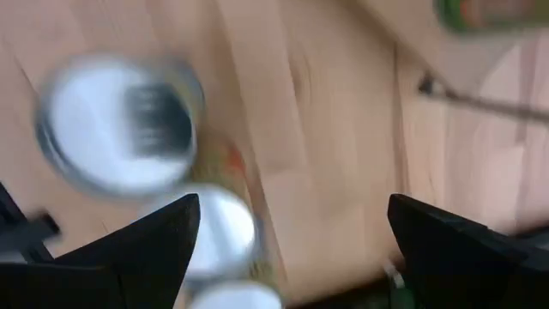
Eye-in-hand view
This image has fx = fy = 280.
Would you say point (22, 46) lies more than 0.08 m from where the camera is? Return a boolean. True
Quick one: how much further out is point (329, 251) than point (34, 212)? Give it in metres. 0.07 m.
Report the depth value at point (297, 281). Give it in metres. 0.29 m.
Along the viewing direction, how far away is point (503, 199)? Give it in metres. 0.31 m.
Find the distance between point (425, 166) and point (297, 281). Give it in metres. 0.18 m.
is point (425, 166) further away than 0.1 m from cam
Return a boolean. True
